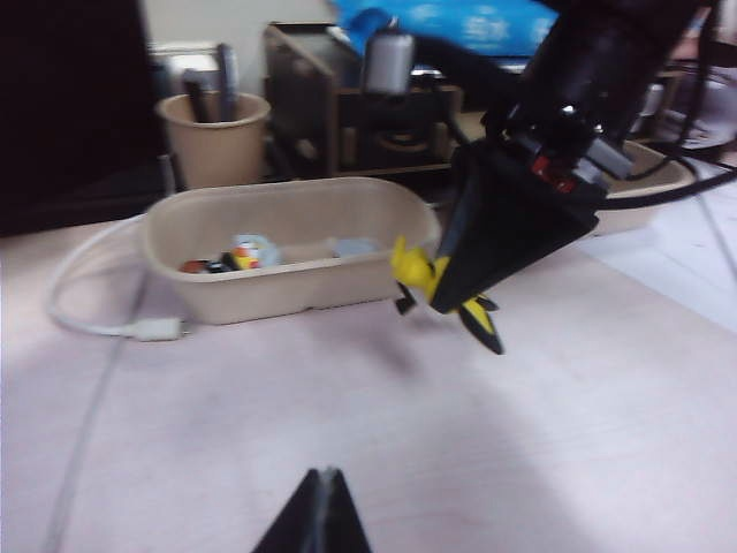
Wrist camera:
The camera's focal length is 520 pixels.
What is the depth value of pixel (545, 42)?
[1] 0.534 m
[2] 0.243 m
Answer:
[2] 0.243 m
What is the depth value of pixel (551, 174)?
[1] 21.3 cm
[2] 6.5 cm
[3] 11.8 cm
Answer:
[1] 21.3 cm
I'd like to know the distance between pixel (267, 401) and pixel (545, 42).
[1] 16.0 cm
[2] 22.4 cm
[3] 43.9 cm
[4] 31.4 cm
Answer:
[2] 22.4 cm
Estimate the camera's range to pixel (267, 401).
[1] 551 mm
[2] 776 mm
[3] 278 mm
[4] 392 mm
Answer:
[3] 278 mm
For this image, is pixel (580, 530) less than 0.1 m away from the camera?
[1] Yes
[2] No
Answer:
[2] No
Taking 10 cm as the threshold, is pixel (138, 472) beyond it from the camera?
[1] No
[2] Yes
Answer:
[2] Yes
